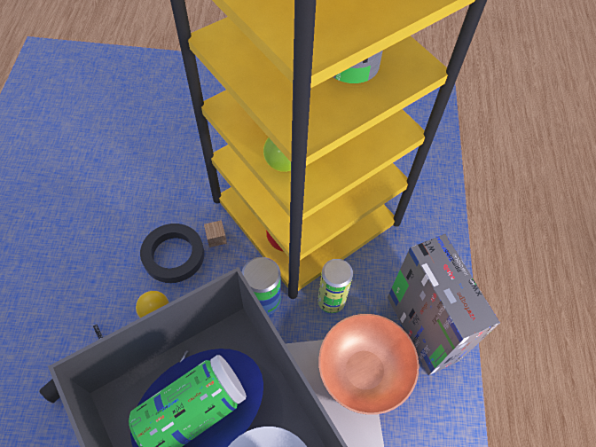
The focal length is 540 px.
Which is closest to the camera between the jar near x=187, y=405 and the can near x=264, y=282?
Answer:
The jar
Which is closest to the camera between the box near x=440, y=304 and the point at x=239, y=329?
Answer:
The box near x=440, y=304
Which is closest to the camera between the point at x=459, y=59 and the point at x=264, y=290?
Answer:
The point at x=459, y=59
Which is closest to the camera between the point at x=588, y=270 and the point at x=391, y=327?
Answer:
The point at x=391, y=327
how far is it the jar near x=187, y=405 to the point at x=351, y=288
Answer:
39.5 cm
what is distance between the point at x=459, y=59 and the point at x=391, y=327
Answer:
47.6 cm
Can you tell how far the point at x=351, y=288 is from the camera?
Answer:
103.2 cm
